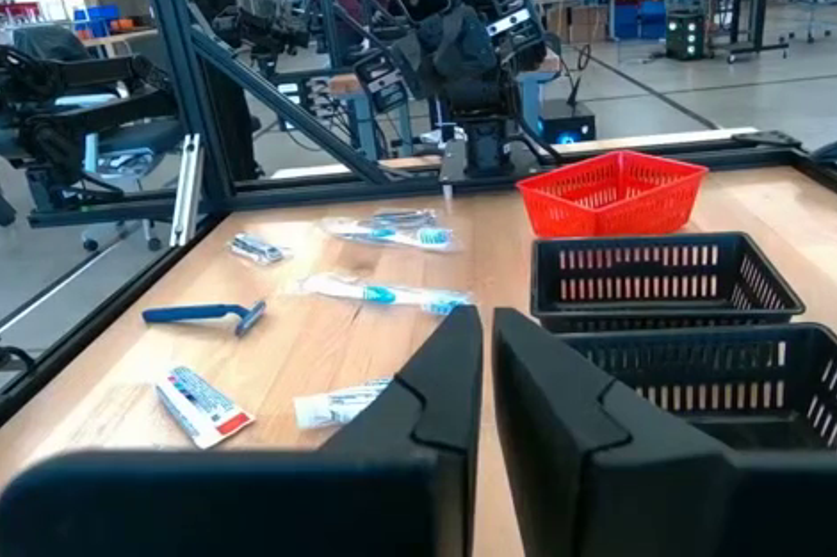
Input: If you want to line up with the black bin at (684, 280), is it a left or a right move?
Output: My answer: right.
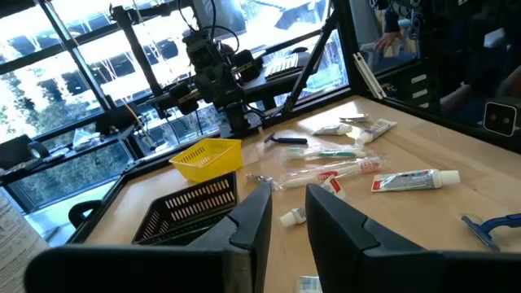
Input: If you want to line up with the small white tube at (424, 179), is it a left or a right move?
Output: My answer: right.
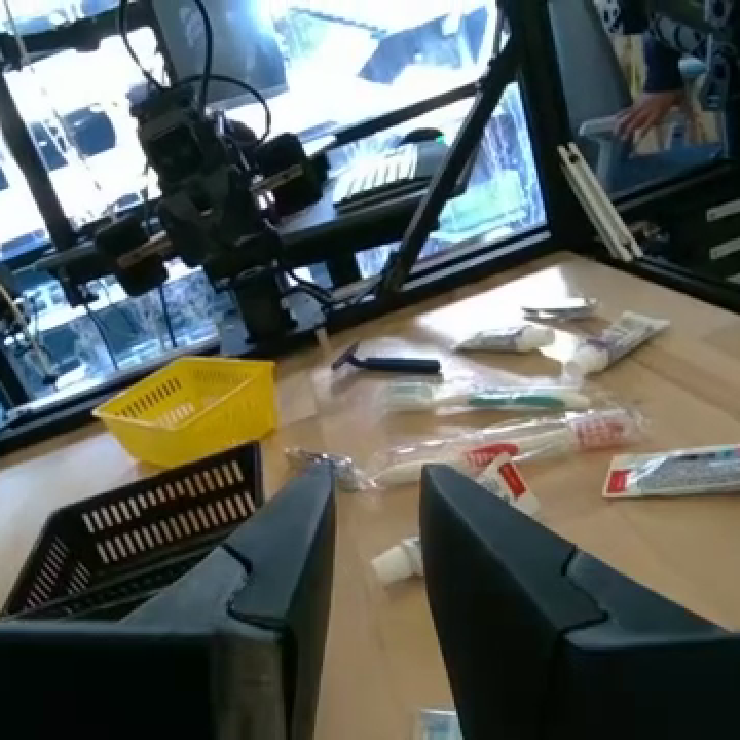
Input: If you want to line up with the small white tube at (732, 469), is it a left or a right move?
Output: My answer: right.
